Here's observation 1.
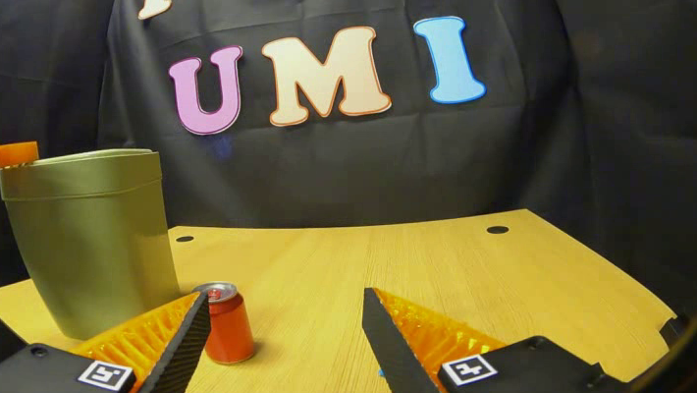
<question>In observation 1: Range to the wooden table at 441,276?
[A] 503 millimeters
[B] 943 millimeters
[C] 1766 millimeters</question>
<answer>[A] 503 millimeters</answer>
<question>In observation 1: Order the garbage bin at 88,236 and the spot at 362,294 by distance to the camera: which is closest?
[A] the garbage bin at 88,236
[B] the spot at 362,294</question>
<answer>[A] the garbage bin at 88,236</answer>
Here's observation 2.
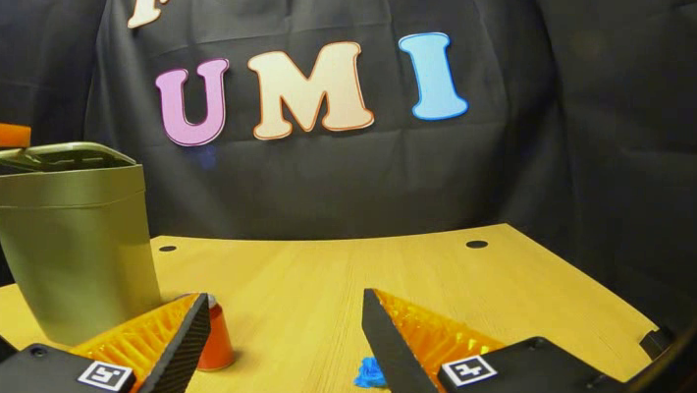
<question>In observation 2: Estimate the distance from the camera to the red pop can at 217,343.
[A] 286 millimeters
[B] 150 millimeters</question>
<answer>[A] 286 millimeters</answer>
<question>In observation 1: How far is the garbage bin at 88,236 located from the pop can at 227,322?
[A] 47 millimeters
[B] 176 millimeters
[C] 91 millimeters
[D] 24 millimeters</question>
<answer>[B] 176 millimeters</answer>
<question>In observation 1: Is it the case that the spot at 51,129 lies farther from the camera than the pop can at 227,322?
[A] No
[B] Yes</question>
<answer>[B] Yes</answer>
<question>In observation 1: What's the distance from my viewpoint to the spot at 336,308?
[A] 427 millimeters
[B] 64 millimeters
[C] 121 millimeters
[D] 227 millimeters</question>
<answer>[A] 427 millimeters</answer>
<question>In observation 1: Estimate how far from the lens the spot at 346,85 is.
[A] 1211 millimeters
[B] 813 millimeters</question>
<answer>[B] 813 millimeters</answer>
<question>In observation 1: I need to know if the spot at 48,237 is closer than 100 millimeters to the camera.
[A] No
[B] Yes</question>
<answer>[A] No</answer>
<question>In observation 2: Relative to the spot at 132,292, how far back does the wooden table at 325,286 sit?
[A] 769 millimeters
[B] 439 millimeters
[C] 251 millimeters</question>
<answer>[C] 251 millimeters</answer>
